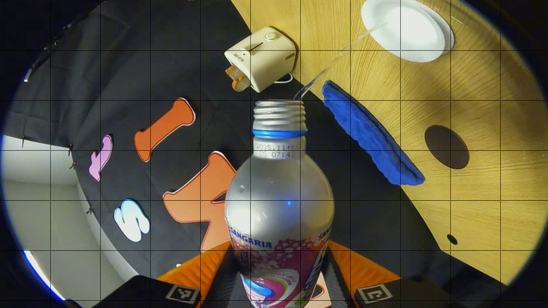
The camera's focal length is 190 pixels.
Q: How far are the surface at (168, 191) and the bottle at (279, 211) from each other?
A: 73.4 cm
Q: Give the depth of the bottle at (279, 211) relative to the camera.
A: 8.2 cm
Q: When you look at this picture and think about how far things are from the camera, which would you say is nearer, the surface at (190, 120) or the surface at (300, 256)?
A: the surface at (300, 256)
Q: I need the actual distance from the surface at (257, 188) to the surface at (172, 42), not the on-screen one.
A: 67.9 cm
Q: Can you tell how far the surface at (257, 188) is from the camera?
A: 8.8 cm
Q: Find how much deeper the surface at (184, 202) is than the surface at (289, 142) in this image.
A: 54.3 cm
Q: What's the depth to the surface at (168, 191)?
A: 65.7 cm
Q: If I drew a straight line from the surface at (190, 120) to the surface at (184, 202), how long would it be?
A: 35.0 cm
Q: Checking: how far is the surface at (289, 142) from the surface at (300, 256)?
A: 7.0 cm
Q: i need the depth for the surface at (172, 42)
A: 45.2 cm
